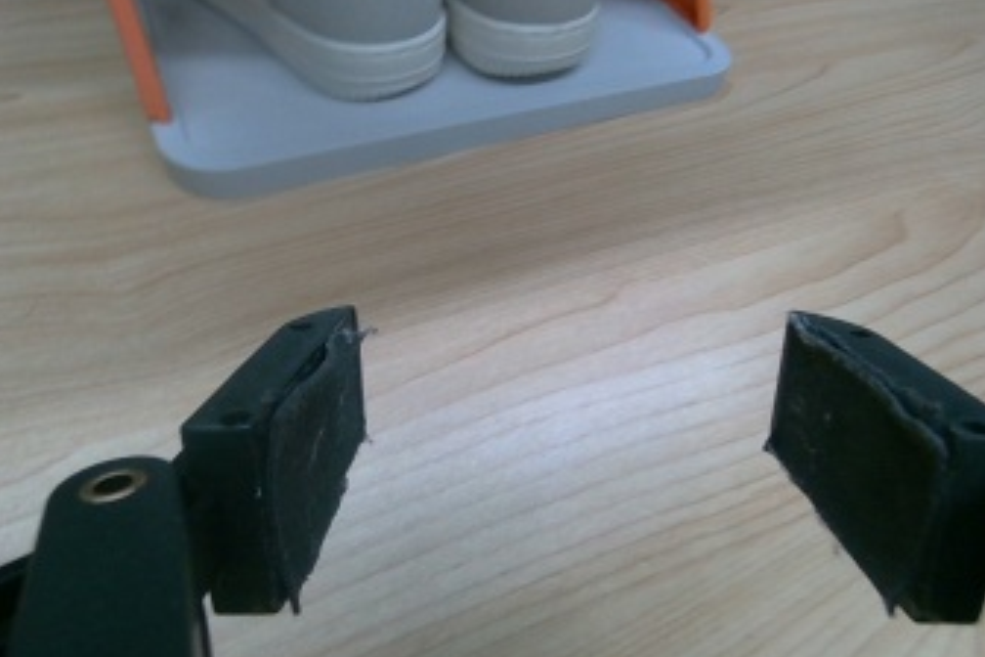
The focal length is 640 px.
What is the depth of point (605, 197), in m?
0.24
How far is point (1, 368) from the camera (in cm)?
16.5
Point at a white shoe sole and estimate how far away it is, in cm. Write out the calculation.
Pixel: (505, 48)
Edge pixels: (452, 33), (589, 47)
Size in the image = √((589 - 452)² + (47 - 33)²) = 138 px
True size ≈ 5.4 cm
Depth = focal length × true size / size in the image = 640 × 5.4 / 138 = 25.0 cm
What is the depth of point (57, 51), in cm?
24.8
